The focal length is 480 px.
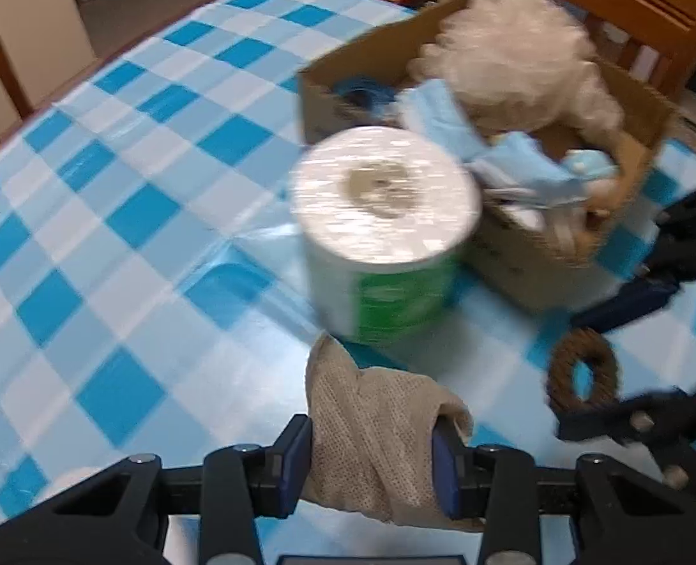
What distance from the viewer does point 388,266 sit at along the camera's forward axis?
0.748ft

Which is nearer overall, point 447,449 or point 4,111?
point 447,449

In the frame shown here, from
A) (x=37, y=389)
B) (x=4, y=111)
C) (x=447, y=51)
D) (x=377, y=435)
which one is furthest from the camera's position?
(x=4, y=111)

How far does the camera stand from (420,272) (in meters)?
0.238

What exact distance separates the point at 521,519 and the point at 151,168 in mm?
424

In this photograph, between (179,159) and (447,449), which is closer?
(447,449)

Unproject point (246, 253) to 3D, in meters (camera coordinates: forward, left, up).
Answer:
(0.352, 0.076, 0.022)

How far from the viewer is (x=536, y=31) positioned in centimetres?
30.9

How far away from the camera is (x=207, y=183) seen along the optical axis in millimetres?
391

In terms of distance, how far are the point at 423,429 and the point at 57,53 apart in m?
2.205

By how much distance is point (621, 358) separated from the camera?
0.981 ft

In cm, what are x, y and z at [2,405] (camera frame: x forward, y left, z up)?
(28.9, 27.0, -9.0)

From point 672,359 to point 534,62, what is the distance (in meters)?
0.249

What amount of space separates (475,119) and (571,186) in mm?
121

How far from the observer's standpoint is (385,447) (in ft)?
0.462

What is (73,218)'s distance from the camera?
380 millimetres

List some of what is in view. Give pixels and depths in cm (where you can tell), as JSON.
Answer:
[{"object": "wrapped paper roll", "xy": [386, 241], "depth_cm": 23.3}, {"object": "cardboard box", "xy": [561, 267], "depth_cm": 26.0}, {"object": "white mesh pouf", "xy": [516, 58]}, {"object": "checked counter", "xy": [121, 241], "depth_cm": 36.4}]

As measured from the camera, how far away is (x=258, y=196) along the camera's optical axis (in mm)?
382
